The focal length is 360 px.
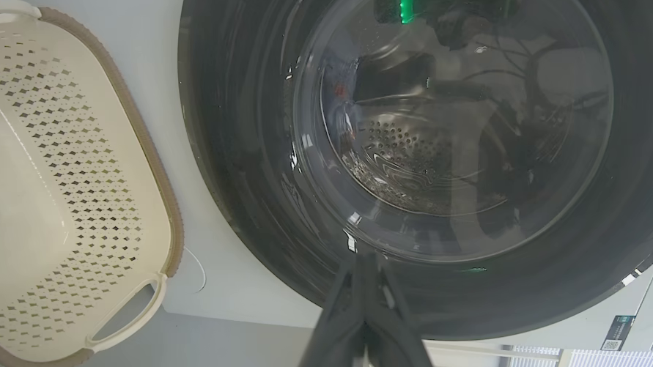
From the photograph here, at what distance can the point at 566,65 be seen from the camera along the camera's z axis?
286 mm

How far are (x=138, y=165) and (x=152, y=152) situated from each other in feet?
0.075

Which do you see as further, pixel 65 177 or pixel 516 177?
pixel 65 177

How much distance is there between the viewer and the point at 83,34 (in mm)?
356

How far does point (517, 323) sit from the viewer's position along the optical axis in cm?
35.0

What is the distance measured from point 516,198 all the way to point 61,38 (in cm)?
46.1

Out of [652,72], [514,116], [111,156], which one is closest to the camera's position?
[652,72]

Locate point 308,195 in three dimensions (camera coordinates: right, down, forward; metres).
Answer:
(-0.017, 0.015, 0.389)

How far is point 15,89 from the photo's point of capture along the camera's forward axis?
40.5 centimetres

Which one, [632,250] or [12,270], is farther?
[12,270]

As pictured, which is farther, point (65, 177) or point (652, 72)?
point (65, 177)

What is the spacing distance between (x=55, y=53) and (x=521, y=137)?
0.457 metres

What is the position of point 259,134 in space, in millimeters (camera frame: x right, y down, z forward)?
(-62, -46, 355)

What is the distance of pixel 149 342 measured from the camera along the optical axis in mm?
594

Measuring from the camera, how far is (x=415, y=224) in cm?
40.1

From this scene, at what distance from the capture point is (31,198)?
0.444m

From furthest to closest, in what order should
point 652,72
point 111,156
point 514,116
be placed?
1. point 111,156
2. point 514,116
3. point 652,72

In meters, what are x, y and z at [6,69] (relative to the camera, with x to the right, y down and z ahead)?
(-0.313, -0.112, 0.385)

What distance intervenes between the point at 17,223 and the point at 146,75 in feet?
0.740

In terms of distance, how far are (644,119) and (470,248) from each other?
0.198 metres

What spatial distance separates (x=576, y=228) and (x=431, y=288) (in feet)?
0.526

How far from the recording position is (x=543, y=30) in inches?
11.34

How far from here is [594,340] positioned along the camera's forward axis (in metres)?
0.366
